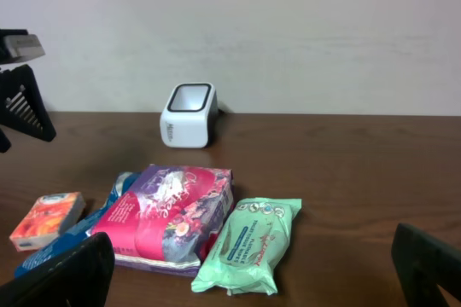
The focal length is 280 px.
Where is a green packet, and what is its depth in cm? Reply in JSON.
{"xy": [250, 246], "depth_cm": 26.6}
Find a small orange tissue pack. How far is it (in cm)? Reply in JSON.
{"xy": [53, 216], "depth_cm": 32.7}
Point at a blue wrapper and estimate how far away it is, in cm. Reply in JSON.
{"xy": [75, 234], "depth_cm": 29.4}
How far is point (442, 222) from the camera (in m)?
0.315
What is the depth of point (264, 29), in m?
0.523
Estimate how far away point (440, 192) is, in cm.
35.9
